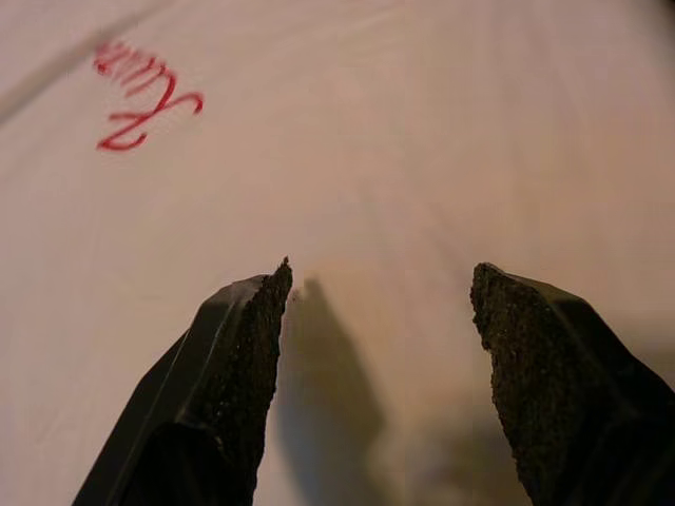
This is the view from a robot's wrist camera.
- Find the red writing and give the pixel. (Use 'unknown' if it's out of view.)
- column 155, row 108
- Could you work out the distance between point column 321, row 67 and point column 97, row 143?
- 0.116 metres.
